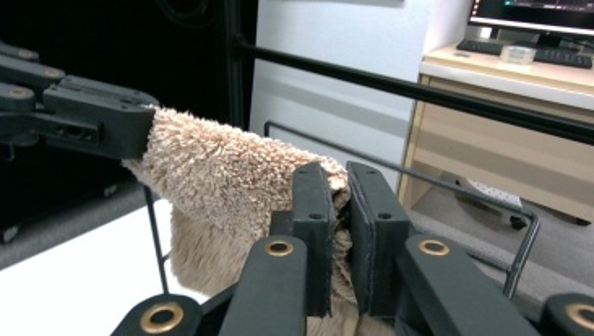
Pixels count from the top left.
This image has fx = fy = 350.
**Question:** how far between the spot at <312, 83> and the towel at <228, 177>
A) 2.76 m
B) 1.51 m
**Answer:** B

**Question:** What depth would a depth sensor at the camera report for the towel at <228, 177>?
A) 0.14 m
B) 0.23 m
**Answer:** A

**Question:** Distance of the spot at <439, 229> relative to the spot at <359, 99>?
A) 2.07 m
B) 0.67 m
C) 0.38 m
D) 1.18 m
**Answer:** B

